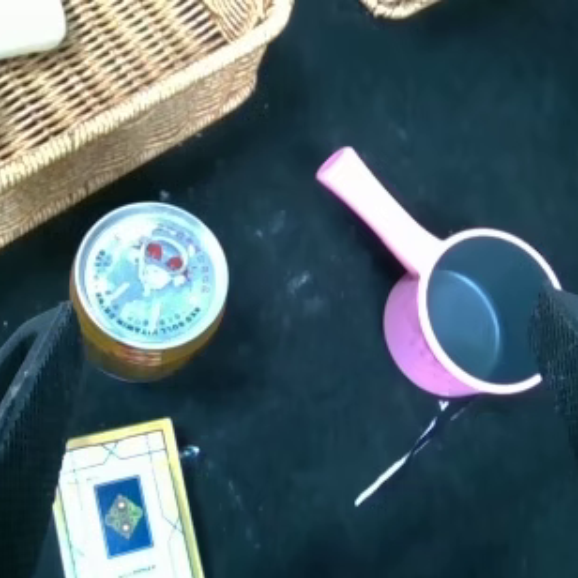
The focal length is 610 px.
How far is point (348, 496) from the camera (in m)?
0.327
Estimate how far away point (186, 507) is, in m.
0.295
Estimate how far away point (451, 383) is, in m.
0.313
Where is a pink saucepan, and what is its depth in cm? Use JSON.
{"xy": [466, 291], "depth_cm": 36.3}
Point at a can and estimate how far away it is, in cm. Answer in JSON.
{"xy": [149, 282], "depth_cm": 23.8}
